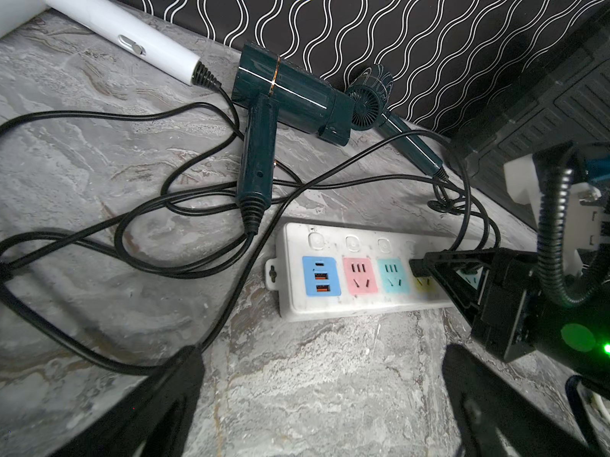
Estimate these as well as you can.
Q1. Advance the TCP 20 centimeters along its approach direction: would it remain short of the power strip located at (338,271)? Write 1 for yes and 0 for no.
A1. 0

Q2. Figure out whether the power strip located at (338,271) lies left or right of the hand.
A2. Right.

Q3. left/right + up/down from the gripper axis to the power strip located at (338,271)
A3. Right: 1.3 centimeters and down: 6.1 centimeters.

